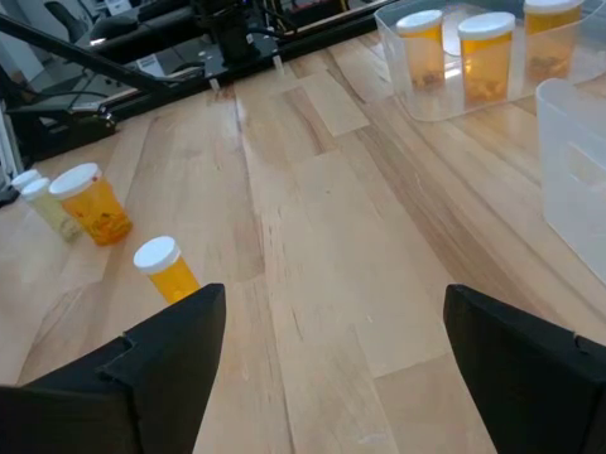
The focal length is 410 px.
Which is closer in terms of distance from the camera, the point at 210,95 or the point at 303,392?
the point at 303,392

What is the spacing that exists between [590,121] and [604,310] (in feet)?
0.339

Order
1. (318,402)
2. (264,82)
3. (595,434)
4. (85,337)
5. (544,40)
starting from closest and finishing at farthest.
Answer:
(595,434) → (318,402) → (85,337) → (544,40) → (264,82)

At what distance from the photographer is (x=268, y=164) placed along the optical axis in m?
0.414

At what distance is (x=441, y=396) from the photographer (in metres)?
0.191

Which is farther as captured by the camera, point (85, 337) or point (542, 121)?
point (85, 337)

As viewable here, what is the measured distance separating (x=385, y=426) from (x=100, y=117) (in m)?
0.614

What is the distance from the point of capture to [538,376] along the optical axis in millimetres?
71

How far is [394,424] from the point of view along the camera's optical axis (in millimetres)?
187

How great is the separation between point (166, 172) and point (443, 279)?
0.344 m

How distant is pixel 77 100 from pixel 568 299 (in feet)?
2.357

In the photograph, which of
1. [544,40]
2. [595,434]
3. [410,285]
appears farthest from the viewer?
[544,40]

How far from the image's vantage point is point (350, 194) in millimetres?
335

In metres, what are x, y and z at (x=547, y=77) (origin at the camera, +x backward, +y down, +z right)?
(-0.359, -0.132, 0.215)

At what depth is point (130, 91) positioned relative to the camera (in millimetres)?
683

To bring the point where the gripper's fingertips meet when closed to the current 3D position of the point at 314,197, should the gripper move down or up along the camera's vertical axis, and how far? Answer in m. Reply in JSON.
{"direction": "up", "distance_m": 0.044}

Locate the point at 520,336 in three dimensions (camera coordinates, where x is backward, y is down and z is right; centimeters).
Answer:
(-7.6, 2.0, 4.0)

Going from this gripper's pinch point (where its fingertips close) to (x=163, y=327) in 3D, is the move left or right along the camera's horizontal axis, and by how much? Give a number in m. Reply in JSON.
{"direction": "left", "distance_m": 0.037}

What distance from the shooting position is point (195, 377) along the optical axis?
3.27 inches

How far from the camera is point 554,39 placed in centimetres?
33.8

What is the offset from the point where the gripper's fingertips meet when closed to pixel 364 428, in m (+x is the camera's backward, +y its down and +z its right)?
(-0.081, 0.075, 0.018)

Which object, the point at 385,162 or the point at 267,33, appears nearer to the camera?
the point at 385,162

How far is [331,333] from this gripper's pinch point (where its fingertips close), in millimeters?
134

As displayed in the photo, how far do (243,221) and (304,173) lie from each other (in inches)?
2.97

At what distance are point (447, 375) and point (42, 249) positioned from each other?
40.2cm

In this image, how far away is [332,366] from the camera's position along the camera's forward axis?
219 mm

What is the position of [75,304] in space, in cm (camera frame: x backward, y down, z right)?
(-32.5, 6.2, -18.2)
